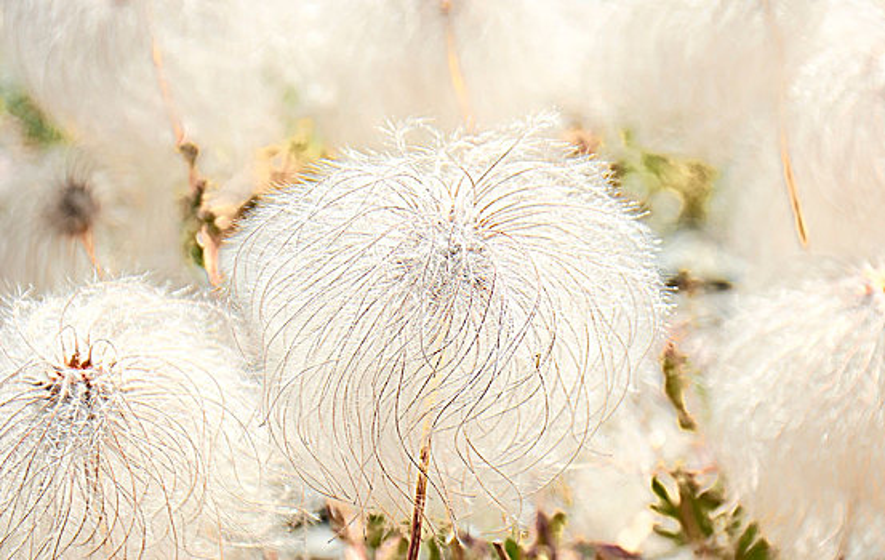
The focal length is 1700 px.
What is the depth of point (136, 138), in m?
0.246
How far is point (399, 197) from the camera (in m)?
0.203
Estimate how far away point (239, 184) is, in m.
0.258
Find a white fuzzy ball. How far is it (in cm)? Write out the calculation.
Pixel: (447, 317)
Endpoints: (268, 384), (652, 240)
Size in the image = √((652 − 268)² + (384 − 240)²) = 410 px
Actual size ≈ 4.9 cm
Depth = focal length × actual size / size in the image = 1700 × 4.9 / 410 = 20.3 cm
